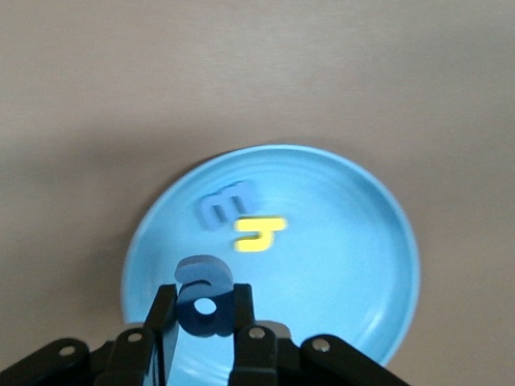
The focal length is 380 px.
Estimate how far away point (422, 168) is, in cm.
26.7
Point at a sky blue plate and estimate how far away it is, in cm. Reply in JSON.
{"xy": [338, 274], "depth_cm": 26.8}
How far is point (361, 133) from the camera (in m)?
0.26
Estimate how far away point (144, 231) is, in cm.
23.1
